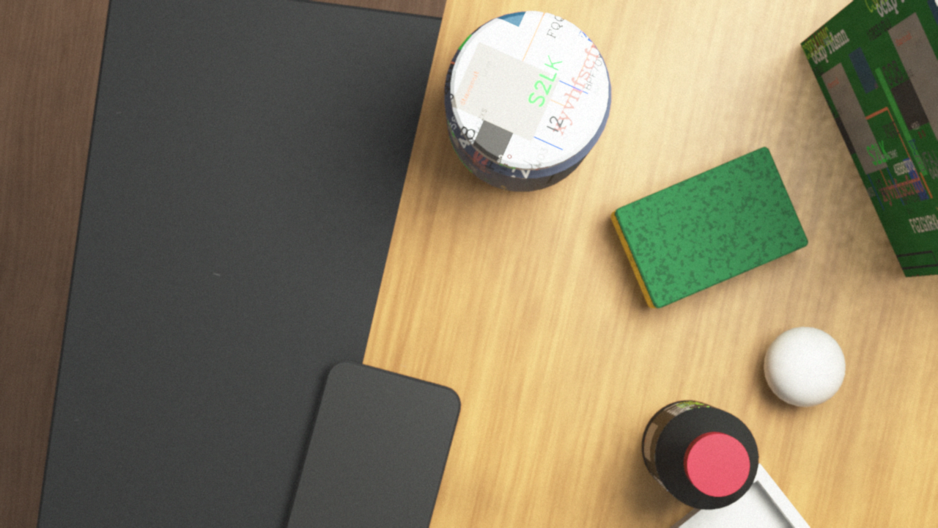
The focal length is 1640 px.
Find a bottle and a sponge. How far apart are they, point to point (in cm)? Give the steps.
Bottle: pixel (700, 454), depth ≈ 79.0 cm
Sponge: pixel (708, 228), depth ≈ 87.0 cm
Difference in the image plane ≈ 11.1 cm
Depth difference = 87.0 - 79.0 = 8.0 cm
Distance = sqrt(difference in the image plane^2 + depth difference^2) = sqrt(11.1^2 + 8.0^2) = 13.7 cm
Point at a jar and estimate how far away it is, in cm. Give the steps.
Location: (526, 100)
Opposite edges: (457, 50), (590, 150)
Size in pixels = sqrt((590 - 457)^2 + (150 - 50)^2) = 166 px
Physical size ≈ 8.2 cm
Depth = focal length * physical size / size in pixels = 1640 * 8.2 / 166 = 81.0 cm
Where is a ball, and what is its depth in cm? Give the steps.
Location: (804, 367)
Opposite edges: (763, 367), (845, 367)
Size in pixels = 845 - 763 = 82 px
Physical size ≈ 4.2 cm
Depth = focal length * physical size / size in pixels = 1640 * 4.2 / 82 = 84.0 cm
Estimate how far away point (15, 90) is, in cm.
182.5
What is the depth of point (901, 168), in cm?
82.1
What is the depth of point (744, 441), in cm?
81.2
